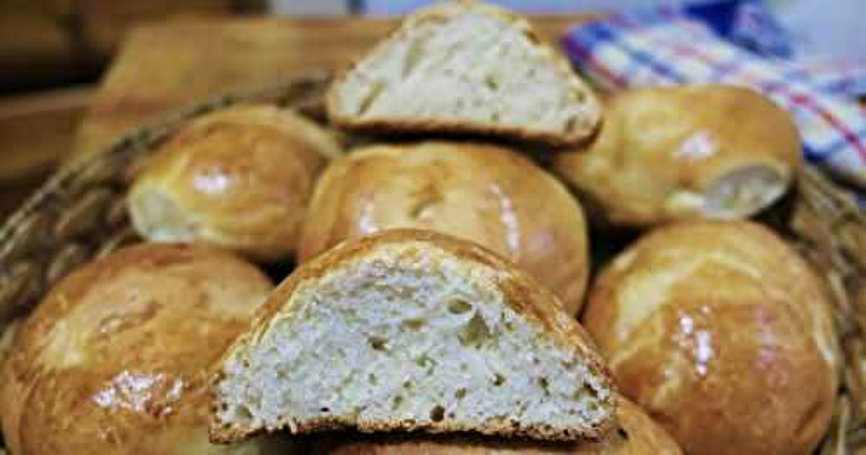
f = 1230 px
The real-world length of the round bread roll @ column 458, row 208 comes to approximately 0.08 m.
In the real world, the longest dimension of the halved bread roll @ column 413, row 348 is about 0.09 m.
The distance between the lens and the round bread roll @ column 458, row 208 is 0.37 m.
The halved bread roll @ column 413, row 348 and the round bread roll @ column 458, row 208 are 0.08 m apart.
